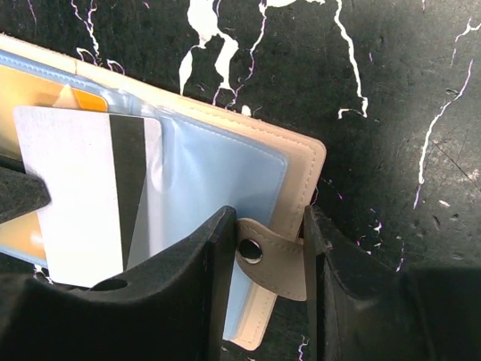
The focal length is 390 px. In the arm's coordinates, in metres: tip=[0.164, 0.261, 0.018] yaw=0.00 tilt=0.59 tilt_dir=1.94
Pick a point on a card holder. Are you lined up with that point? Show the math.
Card holder: at (302, 151)
Going straight down, the gripper lands at: (268, 214)
Offset right in the image ~ 0.012 m
Offset up in the image ~ 0.025 m
Image right, in the arm's axes = (cos(yaw), sin(yaw)) = (cos(0.00), sin(0.00)) = (1.000, 0.000)
Image up, in the arm's axes = (-sin(yaw), cos(yaw)) = (0.000, 1.000)
Move = offset right * image right + offset up * image up = 0.012 * (1.000, 0.000) + 0.025 * (0.000, 1.000) = (0.012, 0.025) m
Goal = tip + move = (0.164, 0.261) + (0.012, 0.025) = (0.176, 0.286) m
Distance to move = sqrt(0.012**2 + 0.025**2) = 0.028 m
Lined up (within 0.02 m)? 0.028 >= 0.02, so no
